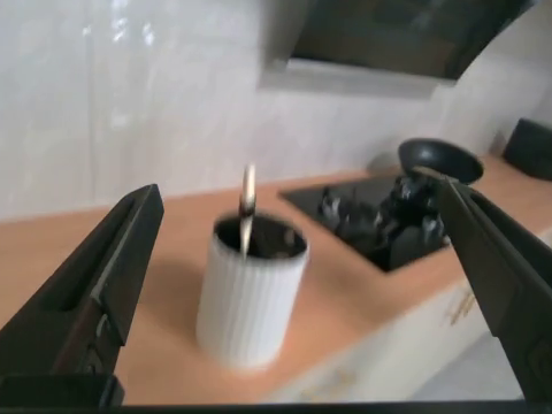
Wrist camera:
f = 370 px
- Any idea how wide the holder is?
- 130mm
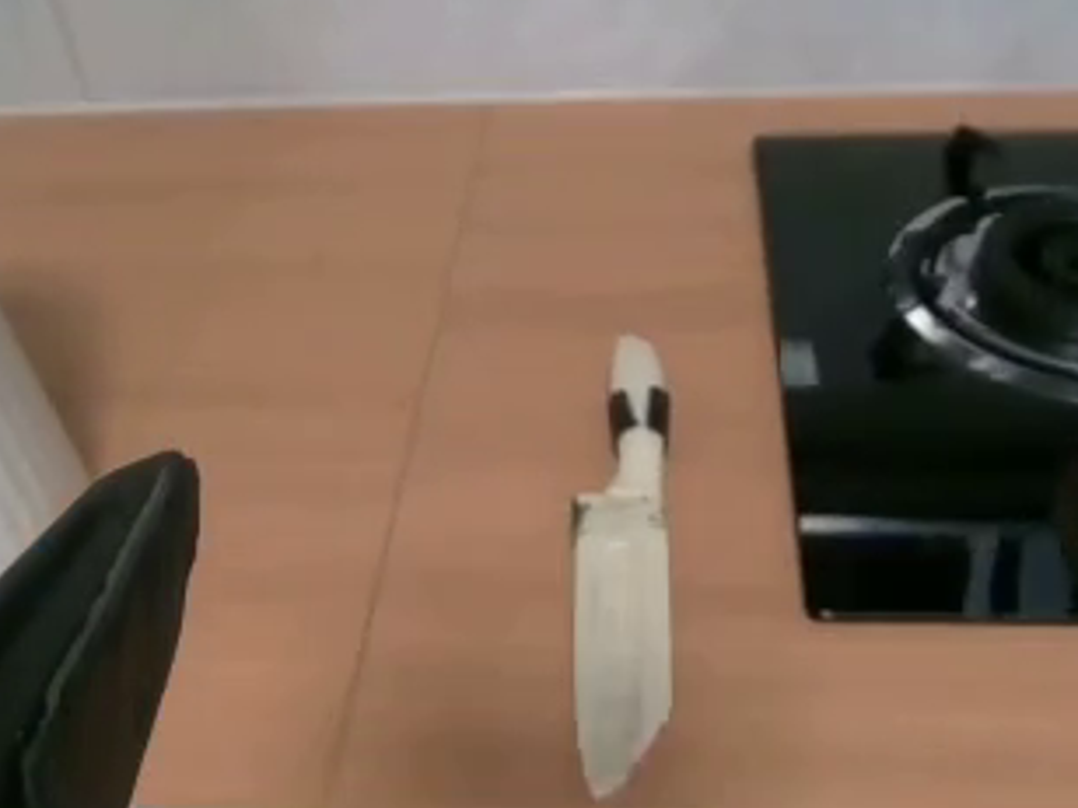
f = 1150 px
- Any idea how wide the knife is?
- 40mm
